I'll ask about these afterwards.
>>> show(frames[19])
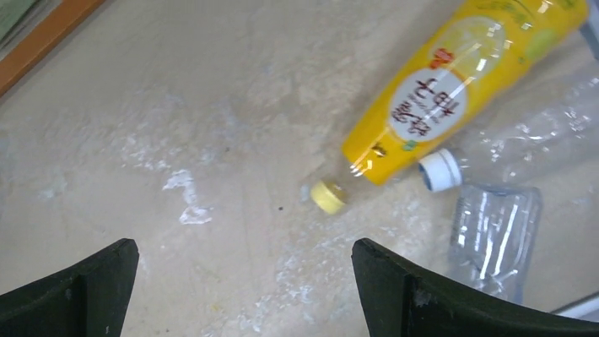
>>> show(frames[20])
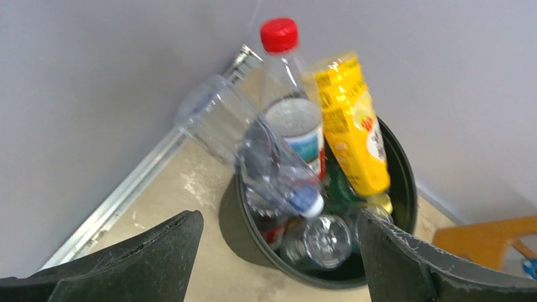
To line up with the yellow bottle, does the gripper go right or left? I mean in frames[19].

right

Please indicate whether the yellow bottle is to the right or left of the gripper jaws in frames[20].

right

